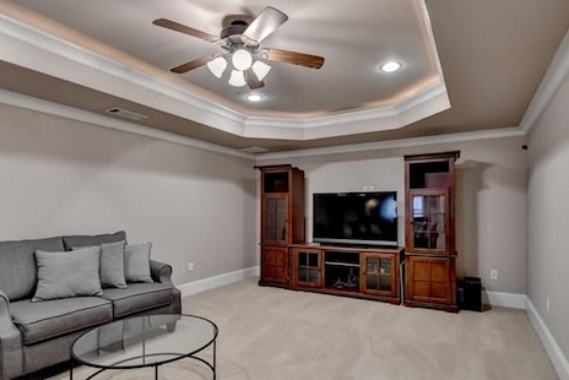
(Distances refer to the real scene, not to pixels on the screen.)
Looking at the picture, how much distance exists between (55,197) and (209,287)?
245cm

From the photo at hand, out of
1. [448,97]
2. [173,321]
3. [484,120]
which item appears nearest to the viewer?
[173,321]

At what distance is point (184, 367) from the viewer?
8.98ft

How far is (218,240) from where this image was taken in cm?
557

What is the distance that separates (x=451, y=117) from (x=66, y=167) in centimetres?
415

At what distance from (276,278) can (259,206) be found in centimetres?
141

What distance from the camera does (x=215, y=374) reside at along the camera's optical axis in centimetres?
252

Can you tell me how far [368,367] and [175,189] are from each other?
11.0 ft

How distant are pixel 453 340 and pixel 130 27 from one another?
3775 millimetres

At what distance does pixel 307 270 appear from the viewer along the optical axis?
530cm

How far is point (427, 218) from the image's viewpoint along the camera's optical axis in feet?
14.8

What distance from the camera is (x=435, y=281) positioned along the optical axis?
4.34 metres

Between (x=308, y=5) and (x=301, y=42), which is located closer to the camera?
(x=308, y=5)

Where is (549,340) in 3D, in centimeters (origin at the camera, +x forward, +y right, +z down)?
(288, 218, 124)

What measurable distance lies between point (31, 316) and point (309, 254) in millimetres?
3519

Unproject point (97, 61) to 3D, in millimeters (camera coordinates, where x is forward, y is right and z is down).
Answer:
(3208, -1622, -1104)

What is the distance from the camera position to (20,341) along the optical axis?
2366 mm

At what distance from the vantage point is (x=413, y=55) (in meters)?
3.17

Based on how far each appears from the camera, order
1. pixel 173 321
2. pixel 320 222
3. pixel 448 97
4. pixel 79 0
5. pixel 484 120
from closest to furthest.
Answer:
1. pixel 79 0
2. pixel 173 321
3. pixel 448 97
4. pixel 484 120
5. pixel 320 222

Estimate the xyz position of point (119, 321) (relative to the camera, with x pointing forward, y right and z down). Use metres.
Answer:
(2.78, -1.28, 1.03)

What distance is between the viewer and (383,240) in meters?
4.99

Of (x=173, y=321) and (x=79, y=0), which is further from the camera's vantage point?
(x=173, y=321)

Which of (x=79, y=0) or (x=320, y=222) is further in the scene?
(x=320, y=222)
